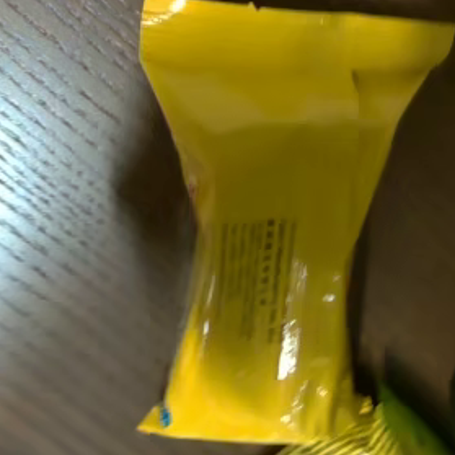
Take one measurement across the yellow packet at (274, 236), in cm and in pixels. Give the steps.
Real span ≈ 10.2 cm
Edges: (253, 441), (299, 12)
Apparent span = √((299 − 253)² + (441 − 12)²) = 431 px
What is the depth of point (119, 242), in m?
0.144
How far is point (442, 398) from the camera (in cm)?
16.2
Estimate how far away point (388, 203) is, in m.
0.143
